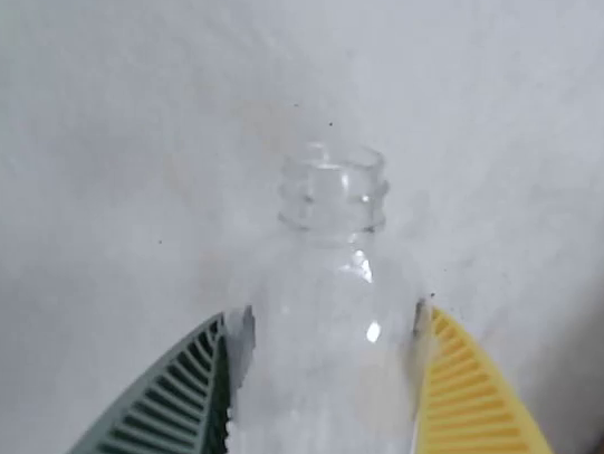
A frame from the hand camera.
Q: Can you tell if the spot at (x=519, y=338) is more than 8 cm away from the camera? Return JSON.
A: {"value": true}
Q: How far does the spot at (x=102, y=69) lie from the point of view of this shot? Use cm. Return JSON.
A: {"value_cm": 15.6}
Q: The spot at (x=60, y=302) — depth? Use cm. Return JSON.
A: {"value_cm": 15.9}
Q: How far off is the spot at (x=249, y=267) from whoever took this picture? Use cm. Return JSON.
A: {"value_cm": 16.1}
Q: i need the depth for the spot at (x=470, y=74)
Use cm. Return JSON.
A: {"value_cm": 16.4}
Q: Let me know the depth of the spot at (x=28, y=44). Use cm. Return JSON.
A: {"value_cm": 15.4}
